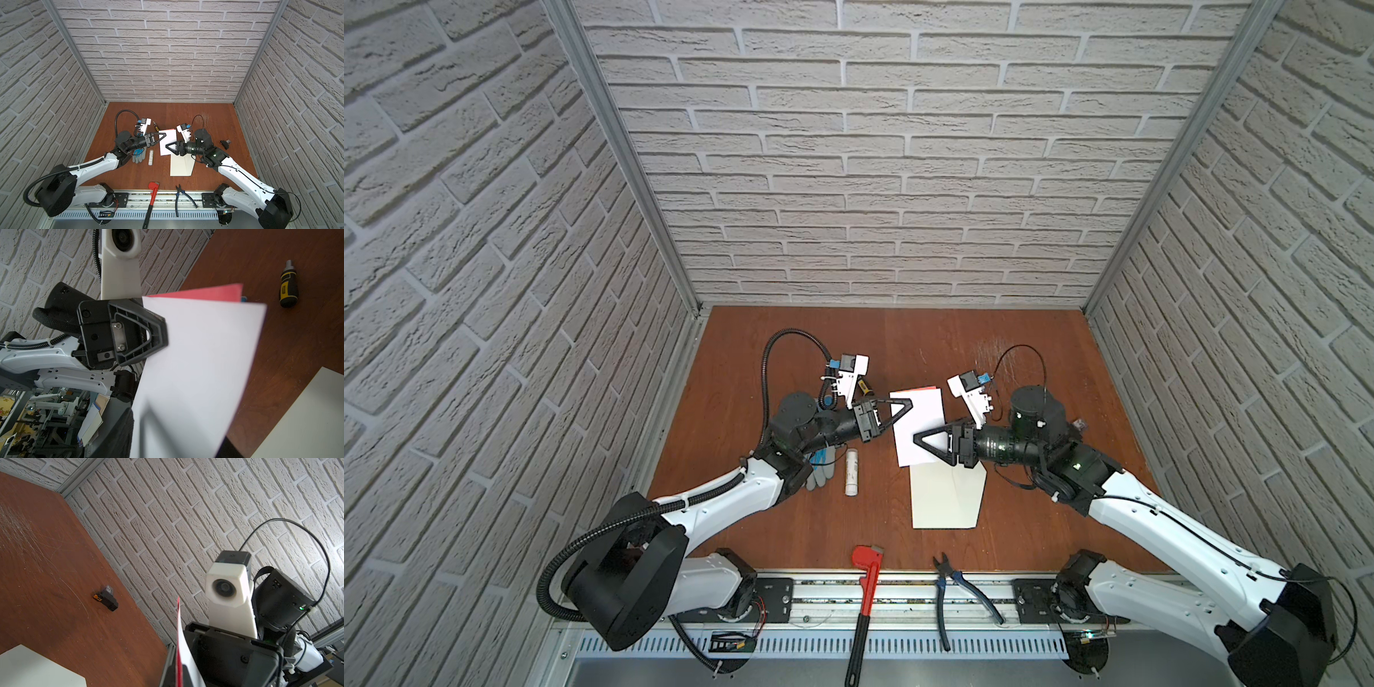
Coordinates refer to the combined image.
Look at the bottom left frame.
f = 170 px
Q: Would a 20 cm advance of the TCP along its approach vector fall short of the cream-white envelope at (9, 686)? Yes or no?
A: No
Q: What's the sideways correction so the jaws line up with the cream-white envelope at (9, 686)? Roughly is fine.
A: 23 cm to the left
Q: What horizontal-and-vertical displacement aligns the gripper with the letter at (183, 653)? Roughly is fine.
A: 0 cm to the right and 1 cm up
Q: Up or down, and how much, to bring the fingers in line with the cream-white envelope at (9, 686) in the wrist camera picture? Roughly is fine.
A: 15 cm down
